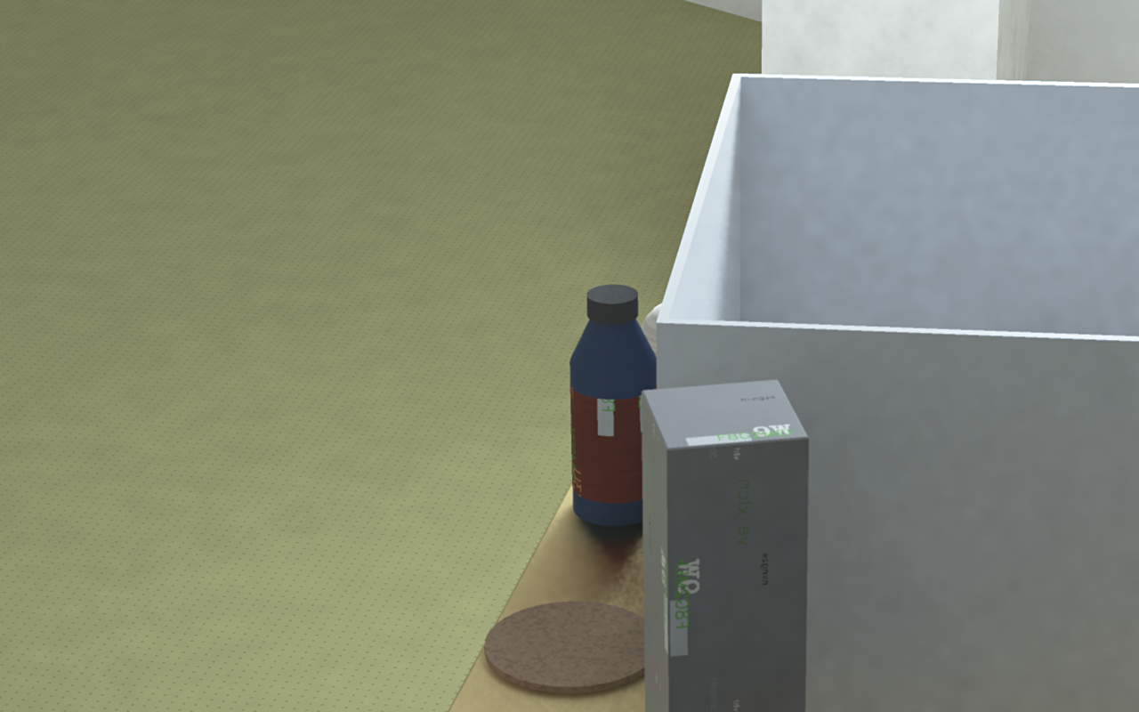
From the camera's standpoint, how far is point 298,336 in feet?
13.276

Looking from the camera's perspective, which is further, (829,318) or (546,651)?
(829,318)

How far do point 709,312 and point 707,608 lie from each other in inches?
13.40

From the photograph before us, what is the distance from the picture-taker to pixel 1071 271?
6.061 feet

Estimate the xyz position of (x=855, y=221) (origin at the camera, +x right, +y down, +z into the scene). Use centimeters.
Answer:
(17.9, -8.4, 185.5)

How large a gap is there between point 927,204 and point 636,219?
8.518 ft

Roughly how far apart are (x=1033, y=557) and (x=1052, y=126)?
40.6 cm

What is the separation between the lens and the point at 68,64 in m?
5.193

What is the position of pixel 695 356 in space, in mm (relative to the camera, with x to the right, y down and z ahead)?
(63, 0, 1475)

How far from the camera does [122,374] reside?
12.931 ft

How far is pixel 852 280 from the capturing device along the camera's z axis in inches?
73.67

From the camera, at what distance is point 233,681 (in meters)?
3.179

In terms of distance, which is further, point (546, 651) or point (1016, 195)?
point (1016, 195)

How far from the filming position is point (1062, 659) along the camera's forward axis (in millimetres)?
1512

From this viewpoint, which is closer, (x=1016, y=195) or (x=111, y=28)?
(x=1016, y=195)

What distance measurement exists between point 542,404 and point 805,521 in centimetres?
245.9

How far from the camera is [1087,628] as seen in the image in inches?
59.19
